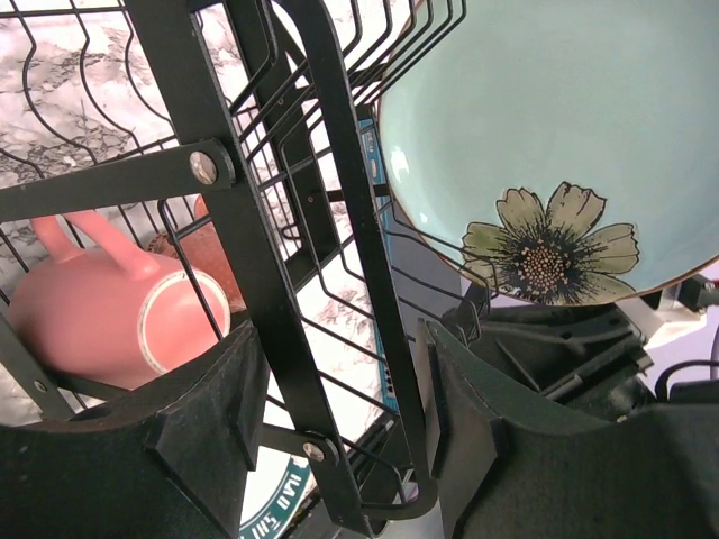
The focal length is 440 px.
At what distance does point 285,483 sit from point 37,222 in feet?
1.129

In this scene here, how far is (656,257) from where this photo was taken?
0.791ft

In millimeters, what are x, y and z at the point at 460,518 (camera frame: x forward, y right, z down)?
(95, 21, 53)

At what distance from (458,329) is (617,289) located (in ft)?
0.349

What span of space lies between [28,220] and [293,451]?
242mm

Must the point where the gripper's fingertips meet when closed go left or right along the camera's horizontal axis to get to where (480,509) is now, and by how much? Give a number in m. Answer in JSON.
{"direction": "right", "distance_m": 0.028}

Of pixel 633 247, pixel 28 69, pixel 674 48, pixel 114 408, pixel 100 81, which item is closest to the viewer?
pixel 114 408

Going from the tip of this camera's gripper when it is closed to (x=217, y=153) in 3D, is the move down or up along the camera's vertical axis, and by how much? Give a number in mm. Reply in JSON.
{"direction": "up", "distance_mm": 47}

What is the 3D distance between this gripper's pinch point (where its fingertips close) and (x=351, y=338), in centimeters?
47.2

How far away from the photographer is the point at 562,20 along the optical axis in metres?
0.215

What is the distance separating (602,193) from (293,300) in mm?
206

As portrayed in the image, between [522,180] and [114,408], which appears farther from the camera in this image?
[522,180]

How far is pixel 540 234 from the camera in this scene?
0.270m

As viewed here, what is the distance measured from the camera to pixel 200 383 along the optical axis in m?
0.089

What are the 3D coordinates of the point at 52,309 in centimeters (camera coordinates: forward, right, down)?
(23.4, -16.7, 1.8)

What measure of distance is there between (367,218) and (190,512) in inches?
2.84

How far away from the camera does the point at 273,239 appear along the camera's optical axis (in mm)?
114

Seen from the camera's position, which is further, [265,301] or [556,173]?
[556,173]

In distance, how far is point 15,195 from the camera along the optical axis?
13.4 centimetres

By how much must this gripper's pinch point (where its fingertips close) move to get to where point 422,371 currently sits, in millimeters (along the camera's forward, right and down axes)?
(-15, 25, 10)

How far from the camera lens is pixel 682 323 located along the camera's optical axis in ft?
0.974

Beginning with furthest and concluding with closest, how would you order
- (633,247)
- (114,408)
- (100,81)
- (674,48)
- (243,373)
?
1. (100,81)
2. (633,247)
3. (674,48)
4. (243,373)
5. (114,408)

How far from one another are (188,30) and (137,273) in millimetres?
161

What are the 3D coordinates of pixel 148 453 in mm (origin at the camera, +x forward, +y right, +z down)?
(67, -33, 27)

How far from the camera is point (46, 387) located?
24.5 cm

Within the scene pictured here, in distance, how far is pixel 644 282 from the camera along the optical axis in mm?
247

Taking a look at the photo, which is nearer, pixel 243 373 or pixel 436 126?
pixel 243 373
